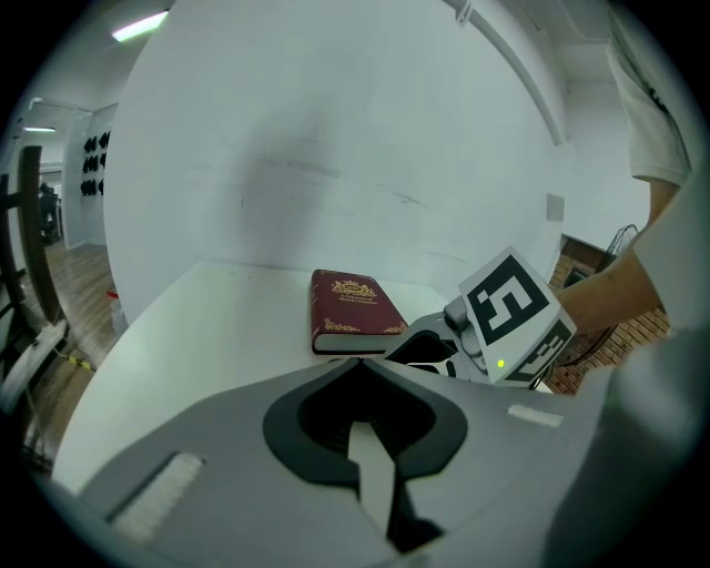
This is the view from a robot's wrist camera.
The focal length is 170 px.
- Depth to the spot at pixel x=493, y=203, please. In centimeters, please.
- ~58.5 centimeters
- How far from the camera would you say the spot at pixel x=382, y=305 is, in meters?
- ~0.320 meters
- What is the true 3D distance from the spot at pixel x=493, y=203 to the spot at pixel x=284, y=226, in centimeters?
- ~84.8 centimeters
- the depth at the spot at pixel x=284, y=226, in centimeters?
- ~40.7 centimeters
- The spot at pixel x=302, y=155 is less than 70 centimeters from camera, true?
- yep
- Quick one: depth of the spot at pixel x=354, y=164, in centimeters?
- ~38.8 centimeters
